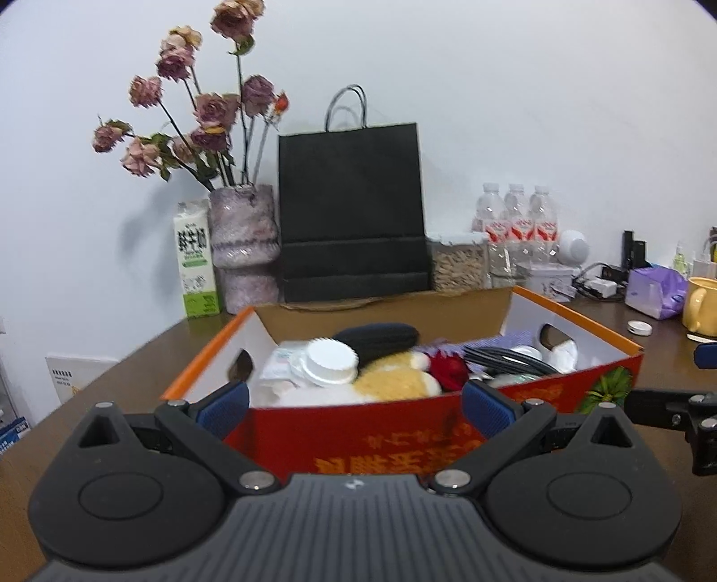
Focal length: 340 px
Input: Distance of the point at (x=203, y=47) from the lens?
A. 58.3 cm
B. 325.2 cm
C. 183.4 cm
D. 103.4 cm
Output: A. 58.3 cm
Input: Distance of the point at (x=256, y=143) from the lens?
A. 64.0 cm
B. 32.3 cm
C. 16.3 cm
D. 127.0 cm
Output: A. 64.0 cm
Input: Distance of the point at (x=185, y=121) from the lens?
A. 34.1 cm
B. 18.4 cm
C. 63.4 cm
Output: C. 63.4 cm
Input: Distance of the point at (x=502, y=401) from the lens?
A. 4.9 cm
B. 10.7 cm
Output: B. 10.7 cm
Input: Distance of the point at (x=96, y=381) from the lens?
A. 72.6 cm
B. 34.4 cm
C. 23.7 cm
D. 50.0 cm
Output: B. 34.4 cm
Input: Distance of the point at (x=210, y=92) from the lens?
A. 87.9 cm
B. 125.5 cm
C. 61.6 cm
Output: C. 61.6 cm
